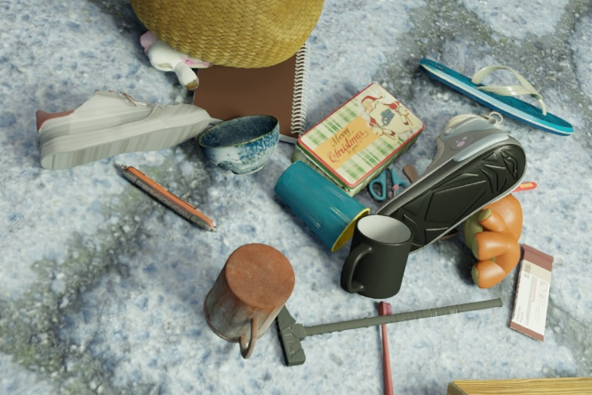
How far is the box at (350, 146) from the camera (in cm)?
123.4
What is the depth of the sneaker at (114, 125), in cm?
108.1
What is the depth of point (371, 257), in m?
1.042
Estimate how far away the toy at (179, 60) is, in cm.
120.8
